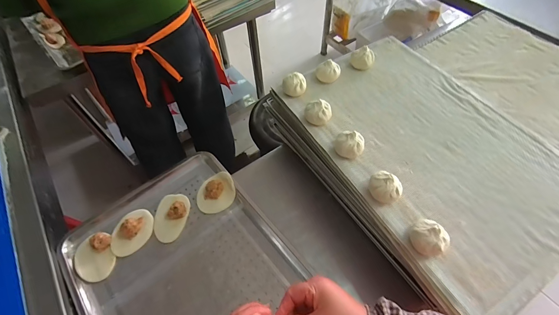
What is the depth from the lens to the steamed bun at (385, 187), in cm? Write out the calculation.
Edge pixels: (367, 187), (402, 187)
Physical span across the view ≈ 6.1 cm
Span in pixels = 402 - 367 = 35 px
Focal length ≈ 280 px
Depth = focal length · physical span / span in pixels = 280 · 6.1 / 35 = 48.8 cm
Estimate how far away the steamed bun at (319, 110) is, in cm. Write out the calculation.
Edge pixels: (304, 112), (332, 112)
Physical span across the view ≈ 5.9 cm
Span in pixels = 332 - 304 = 28 px
Depth = focal length · physical span / span in pixels = 280 · 5.9 / 28 = 59.0 cm
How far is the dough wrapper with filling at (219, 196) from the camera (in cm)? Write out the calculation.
Edge pixels: (216, 173), (216, 213)
Physical span across the view ≈ 9.5 cm
Span in pixels = 213 - 173 = 40 px
Depth = focal length · physical span / span in pixels = 280 · 9.5 / 40 = 66.5 cm
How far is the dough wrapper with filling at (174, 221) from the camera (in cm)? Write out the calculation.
Edge pixels: (179, 193), (162, 243)
Physical span across the view ≈ 11.8 cm
Span in pixels = √((179 - 162)² + (243 - 193)²) = 53 px
Depth = focal length · physical span / span in pixels = 280 · 11.8 / 53 = 62.3 cm
